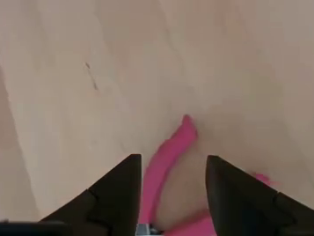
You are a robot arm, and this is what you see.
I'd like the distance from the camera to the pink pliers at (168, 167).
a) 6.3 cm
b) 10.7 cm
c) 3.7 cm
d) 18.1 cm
d
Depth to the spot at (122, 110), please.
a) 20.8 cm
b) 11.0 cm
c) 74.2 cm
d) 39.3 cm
a
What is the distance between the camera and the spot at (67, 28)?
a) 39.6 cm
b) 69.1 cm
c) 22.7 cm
c
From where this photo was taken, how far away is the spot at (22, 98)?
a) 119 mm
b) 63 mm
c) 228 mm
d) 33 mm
c
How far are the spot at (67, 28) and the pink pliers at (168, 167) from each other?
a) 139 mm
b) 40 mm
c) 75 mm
a
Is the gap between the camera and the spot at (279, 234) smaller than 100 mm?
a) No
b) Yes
b
